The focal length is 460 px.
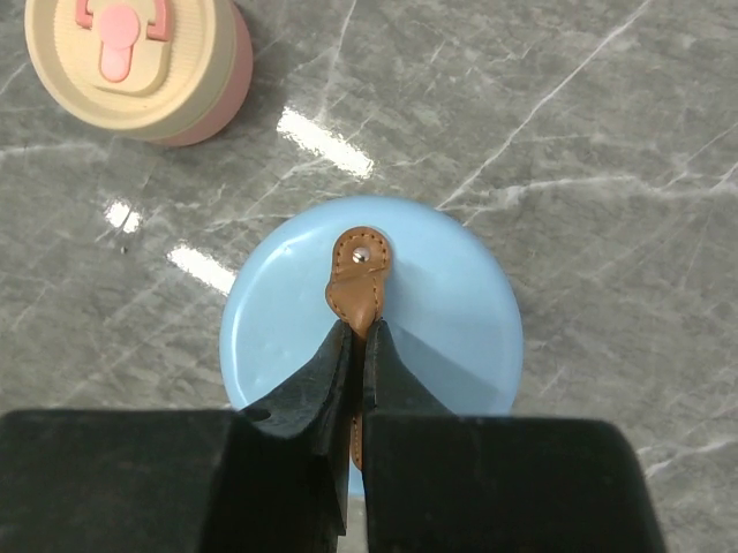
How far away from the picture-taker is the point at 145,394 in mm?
346

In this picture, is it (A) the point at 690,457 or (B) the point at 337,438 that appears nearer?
(B) the point at 337,438

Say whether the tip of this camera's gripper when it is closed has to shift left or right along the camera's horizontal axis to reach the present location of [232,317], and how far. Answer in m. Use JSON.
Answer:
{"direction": "left", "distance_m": 0.045}

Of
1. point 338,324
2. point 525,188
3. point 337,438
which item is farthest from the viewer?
point 525,188

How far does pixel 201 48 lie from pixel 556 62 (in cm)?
22.1

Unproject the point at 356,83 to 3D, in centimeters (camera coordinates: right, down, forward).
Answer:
(-1.4, -13.0, 30.9)

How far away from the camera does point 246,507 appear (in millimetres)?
38

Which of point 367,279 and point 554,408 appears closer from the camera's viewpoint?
point 367,279

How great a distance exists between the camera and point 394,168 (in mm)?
312

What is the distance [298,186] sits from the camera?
0.319 metres

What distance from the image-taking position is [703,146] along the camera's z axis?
0.292 metres

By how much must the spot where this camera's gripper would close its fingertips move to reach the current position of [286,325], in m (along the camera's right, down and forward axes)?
(-0.025, -0.001, 0.005)

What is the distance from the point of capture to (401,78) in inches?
12.03

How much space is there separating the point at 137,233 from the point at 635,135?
35.4 cm

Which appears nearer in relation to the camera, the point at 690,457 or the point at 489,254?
the point at 489,254

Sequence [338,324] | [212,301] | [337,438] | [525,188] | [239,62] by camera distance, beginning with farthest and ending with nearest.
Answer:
[212,301] → [525,188] → [239,62] → [338,324] → [337,438]

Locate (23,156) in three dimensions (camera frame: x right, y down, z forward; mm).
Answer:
(-265, -89, 337)

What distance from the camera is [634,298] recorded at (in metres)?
0.305

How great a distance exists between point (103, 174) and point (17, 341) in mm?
151

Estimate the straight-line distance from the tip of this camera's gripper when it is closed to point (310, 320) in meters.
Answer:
0.018

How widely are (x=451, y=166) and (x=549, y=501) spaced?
11.59 inches

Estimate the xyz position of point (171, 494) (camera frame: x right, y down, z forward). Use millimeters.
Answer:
(-14, 15, 30)

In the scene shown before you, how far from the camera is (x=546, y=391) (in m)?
0.317

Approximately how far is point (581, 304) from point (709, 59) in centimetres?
17.5

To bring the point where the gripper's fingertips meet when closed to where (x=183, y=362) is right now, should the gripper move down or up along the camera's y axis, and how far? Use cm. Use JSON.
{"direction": "down", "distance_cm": 4.8}

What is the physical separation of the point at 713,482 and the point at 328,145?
0.356m

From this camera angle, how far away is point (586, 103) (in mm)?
296
